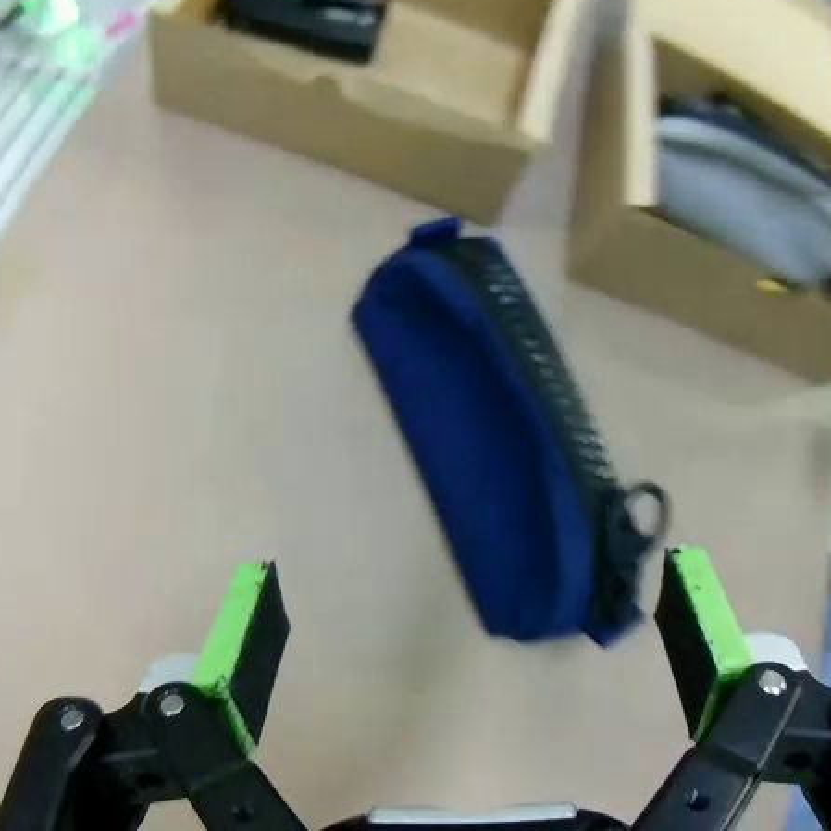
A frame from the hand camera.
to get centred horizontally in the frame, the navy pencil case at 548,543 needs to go left.
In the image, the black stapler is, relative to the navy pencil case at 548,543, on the left.
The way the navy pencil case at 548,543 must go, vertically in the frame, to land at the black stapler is up.
